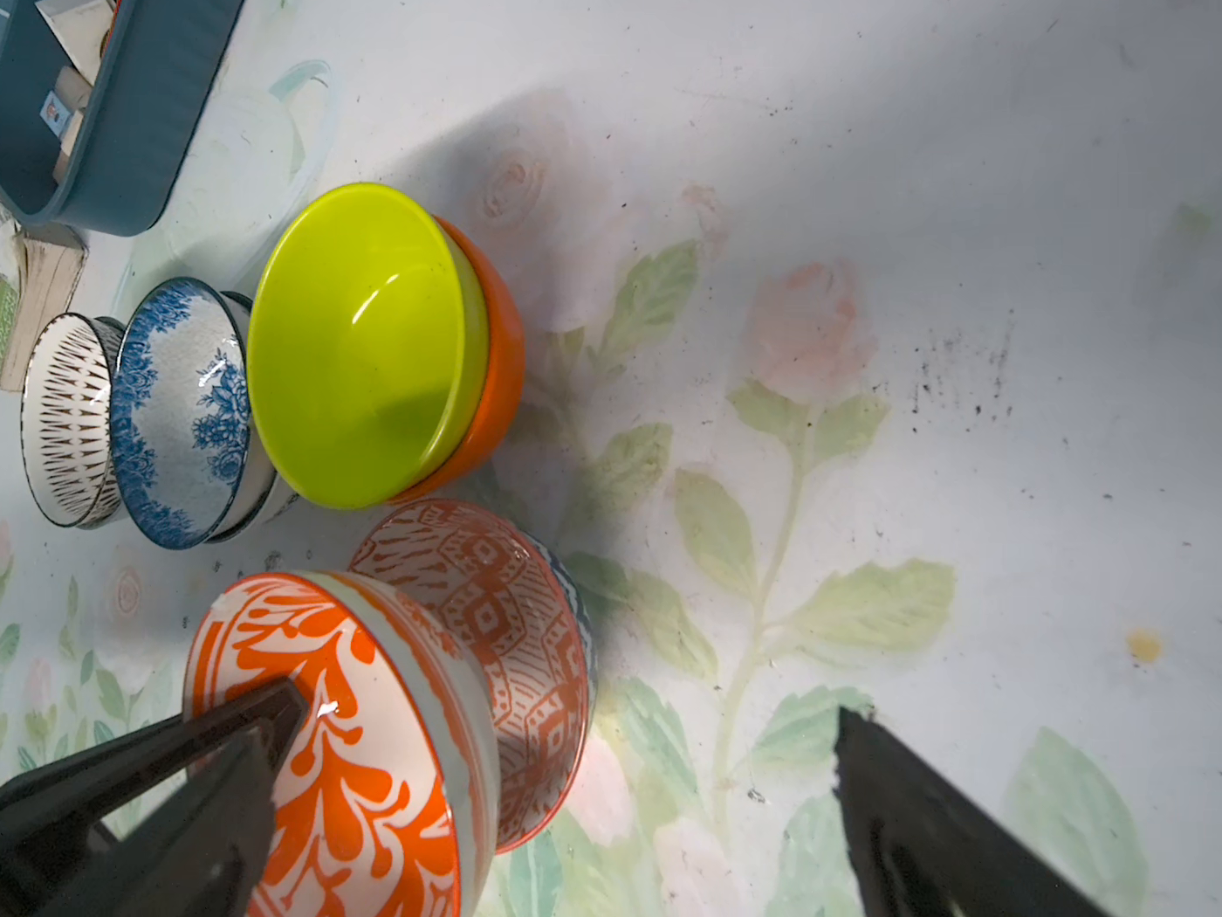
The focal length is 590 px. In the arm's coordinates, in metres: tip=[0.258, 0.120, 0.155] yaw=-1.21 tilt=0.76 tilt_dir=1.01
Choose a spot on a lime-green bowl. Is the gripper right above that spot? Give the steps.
Lime-green bowl: at (367, 334)
Going straight down, the gripper lands at: (738, 602)
Offset right in the image ≈ -0.143 m
Offset up in the image ≈ 0.102 m
Image right, in the arm's axes = (cos(yaw), sin(yaw)) = (cos(-1.21), sin(-1.21)) = (0.353, -0.936)
Image up, in the arm's axes = (-sin(yaw), cos(yaw)) = (0.936, 0.353)
Move = offset right · image right + offset up · image up = -0.143 · (0.353, -0.936) + 0.102 · (0.936, 0.353) = (0.045, 0.170) m
Target = tip + move = (0.258, 0.120) + (0.045, 0.170) = (0.303, 0.290) m
Distance to move = √(0.045² + 0.170²) = 0.176 m
Lined up (within 0.02 m)? 0.176 ≥ 0.02, so no
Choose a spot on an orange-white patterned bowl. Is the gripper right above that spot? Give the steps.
Orange-white patterned bowl: at (384, 843)
Going straight down, the gripper lands at: (738, 602)
Offset right in the image ≈ -0.082 m
Offset up in the image ≈ -0.057 m
Image right, in the arm's axes = (cos(yaw), sin(yaw)) = (cos(-1.21), sin(-1.21)) = (0.353, -0.936)
Image up, in the arm's axes = (-sin(yaw), cos(yaw)) = (0.936, 0.353)
Move = offset right · image right + offset up · image up = -0.082 · (0.353, -0.936) + (-0.057) · (0.936, 0.353) = (-0.082, 0.057) m
Target = tip + move = (0.258, 0.120) + (-0.082, 0.057) = (0.176, 0.177) m
Distance to move = √((-0.082)² + 0.057²) = 0.100 m
Lined up (within 0.02 m)? 0.100 ≥ 0.02, so no
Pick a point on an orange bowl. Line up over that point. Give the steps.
Orange bowl: at (506, 355)
Going straight down, the gripper lands at: (738, 602)
Offset right in the image ≈ -0.069 m
Offset up in the image ≈ 0.086 m
Image right, in the arm's axes = (cos(yaw), sin(yaw)) = (cos(-1.21), sin(-1.21)) = (0.353, -0.936)
Image up, in the arm's axes = (-sin(yaw), cos(yaw)) = (0.936, 0.353)
Move = offset right · image right + offset up · image up = -0.069 · (0.353, -0.936) + 0.086 · (0.936, 0.353) = (0.056, 0.095) m
Target = tip + move = (0.258, 0.120) + (0.056, 0.095) = (0.314, 0.215) m
Distance to move = √(0.056² + 0.095²) = 0.110 m
Lined up already (within 0.02 m)? 0.110 ≥ 0.02, so no
